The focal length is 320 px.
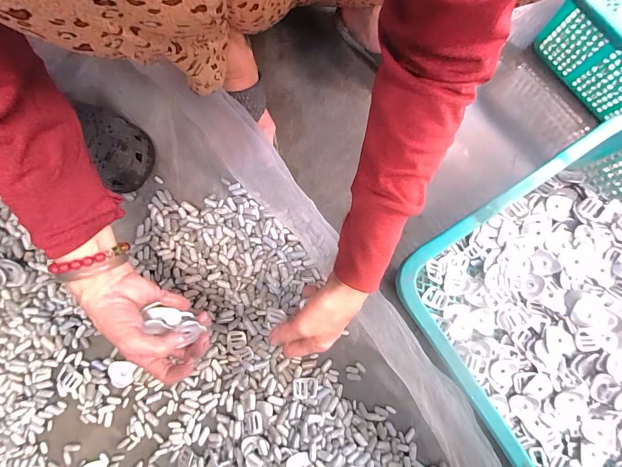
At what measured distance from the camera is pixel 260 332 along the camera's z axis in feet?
1.406

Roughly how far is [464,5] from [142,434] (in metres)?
0.549

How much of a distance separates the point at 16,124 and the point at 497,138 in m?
0.587

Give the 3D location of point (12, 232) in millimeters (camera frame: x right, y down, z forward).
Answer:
(-383, -1, 416)

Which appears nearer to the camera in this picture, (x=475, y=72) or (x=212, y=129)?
(x=475, y=72)

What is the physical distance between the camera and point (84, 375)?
0.426 meters

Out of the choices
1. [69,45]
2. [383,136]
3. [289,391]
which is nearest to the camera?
[69,45]

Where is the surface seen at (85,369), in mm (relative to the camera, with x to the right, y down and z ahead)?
(-298, 179, 427)

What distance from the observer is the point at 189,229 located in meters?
0.437

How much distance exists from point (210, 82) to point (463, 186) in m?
0.375

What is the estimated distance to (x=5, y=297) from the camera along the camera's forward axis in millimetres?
409

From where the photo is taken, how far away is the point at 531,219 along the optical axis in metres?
0.460

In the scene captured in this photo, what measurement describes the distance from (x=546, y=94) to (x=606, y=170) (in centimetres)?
16.1

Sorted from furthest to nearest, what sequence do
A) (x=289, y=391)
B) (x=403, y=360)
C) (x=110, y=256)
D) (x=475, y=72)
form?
1. (x=289, y=391)
2. (x=403, y=360)
3. (x=110, y=256)
4. (x=475, y=72)

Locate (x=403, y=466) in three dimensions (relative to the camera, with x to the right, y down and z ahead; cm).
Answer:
(12.0, 30.0, 41.7)

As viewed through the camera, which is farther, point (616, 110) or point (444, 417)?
point (616, 110)

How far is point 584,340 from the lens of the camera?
0.414 meters

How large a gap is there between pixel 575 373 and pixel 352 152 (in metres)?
0.414

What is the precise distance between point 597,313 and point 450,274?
0.571 feet

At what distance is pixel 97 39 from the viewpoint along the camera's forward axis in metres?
0.193

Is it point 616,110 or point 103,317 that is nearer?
point 103,317

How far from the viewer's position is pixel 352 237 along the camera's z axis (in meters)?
0.318

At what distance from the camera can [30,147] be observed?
261 mm
